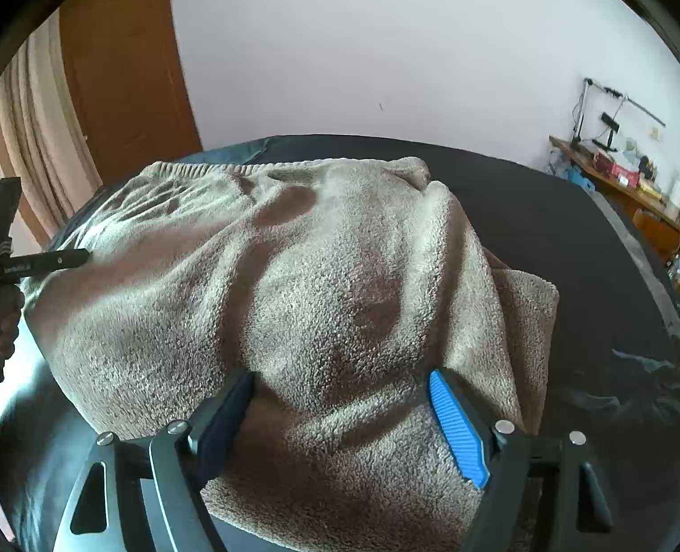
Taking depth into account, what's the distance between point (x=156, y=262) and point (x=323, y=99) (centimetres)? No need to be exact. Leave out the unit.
146
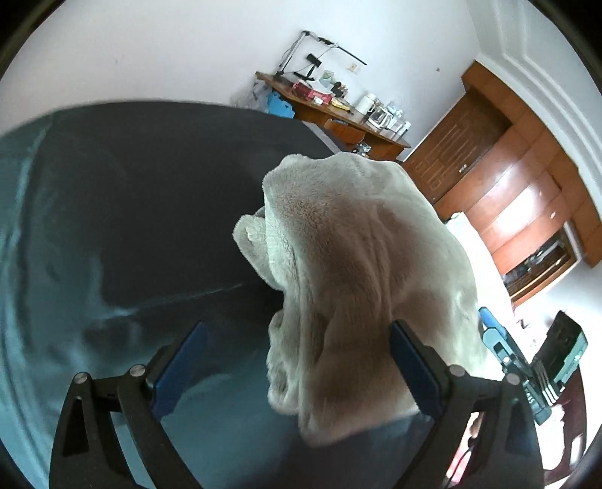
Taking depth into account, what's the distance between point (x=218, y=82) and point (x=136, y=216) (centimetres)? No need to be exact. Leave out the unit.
156
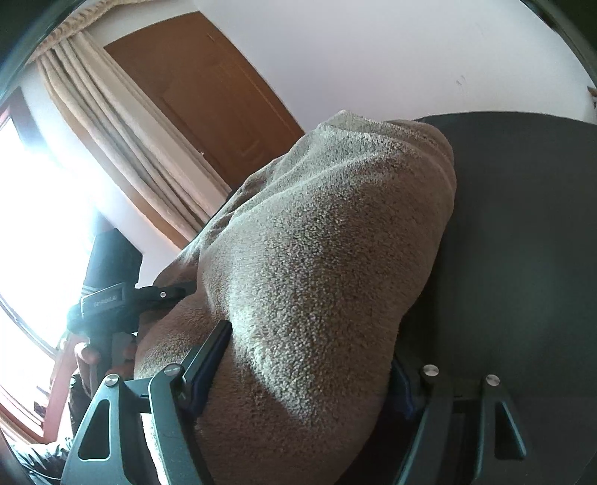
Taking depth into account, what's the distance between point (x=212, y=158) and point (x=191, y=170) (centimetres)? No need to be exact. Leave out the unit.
34
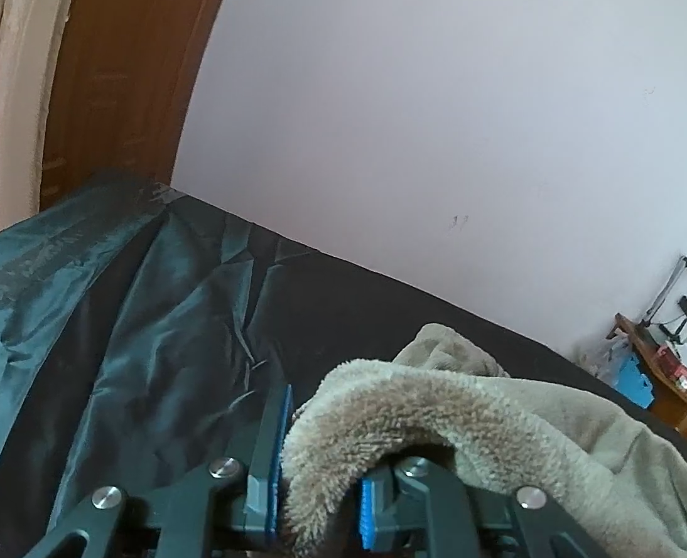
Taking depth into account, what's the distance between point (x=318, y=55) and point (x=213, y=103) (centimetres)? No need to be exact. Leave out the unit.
51
